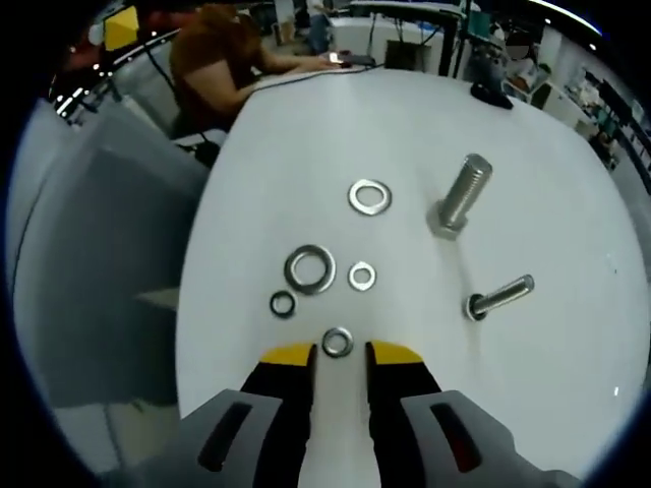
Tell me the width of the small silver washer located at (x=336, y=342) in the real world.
approximately 0.019 m
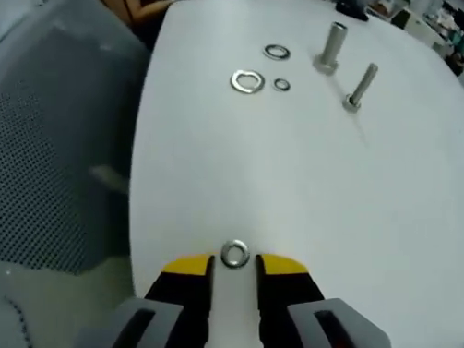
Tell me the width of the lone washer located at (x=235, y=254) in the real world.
approximately 0.019 m
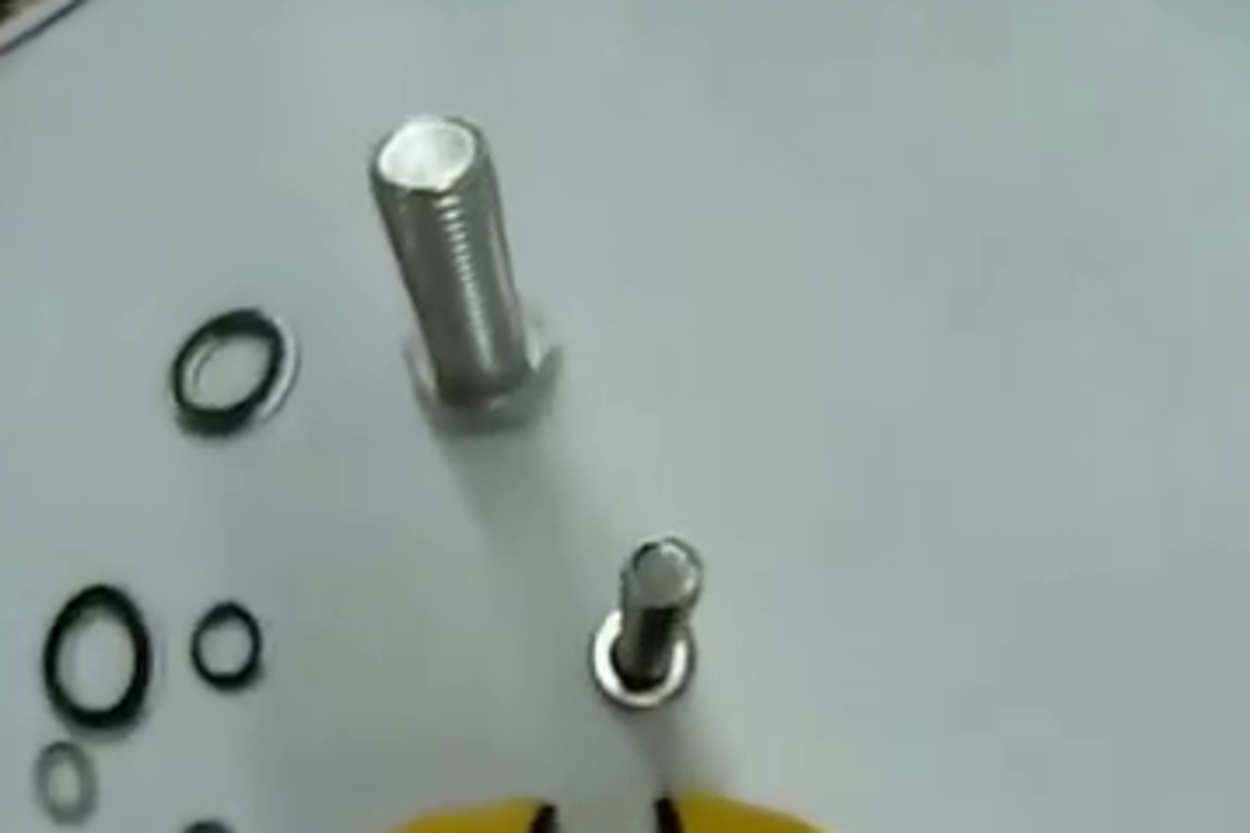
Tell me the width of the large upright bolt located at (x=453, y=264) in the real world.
approximately 0.018 m
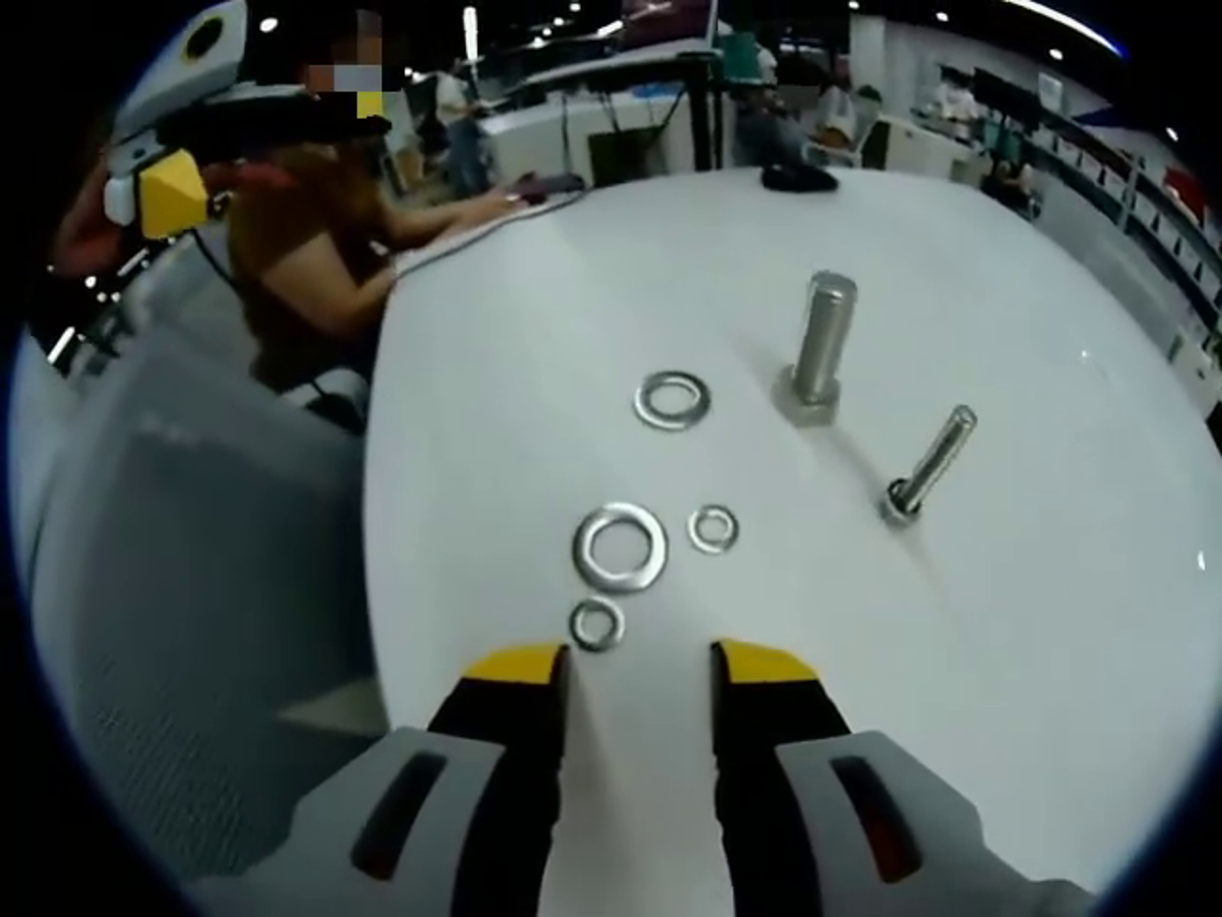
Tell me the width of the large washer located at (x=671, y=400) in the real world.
approximately 0.036 m
